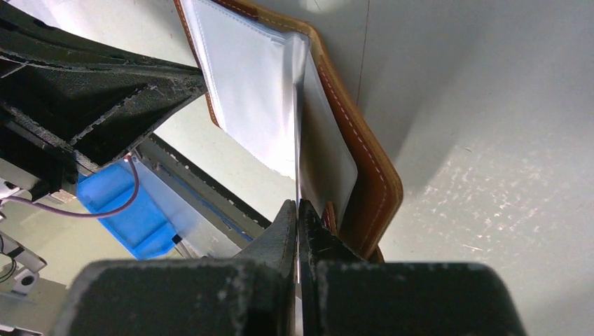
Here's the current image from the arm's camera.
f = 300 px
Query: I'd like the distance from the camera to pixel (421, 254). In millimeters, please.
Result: roughly 161 mm
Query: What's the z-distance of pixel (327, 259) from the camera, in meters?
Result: roughly 0.078 m
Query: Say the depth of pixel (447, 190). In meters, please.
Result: roughly 0.122 m
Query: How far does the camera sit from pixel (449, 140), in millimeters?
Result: roughly 108 mm
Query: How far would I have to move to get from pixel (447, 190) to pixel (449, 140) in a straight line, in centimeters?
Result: roughly 2.5 cm
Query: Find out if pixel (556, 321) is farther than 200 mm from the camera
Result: no
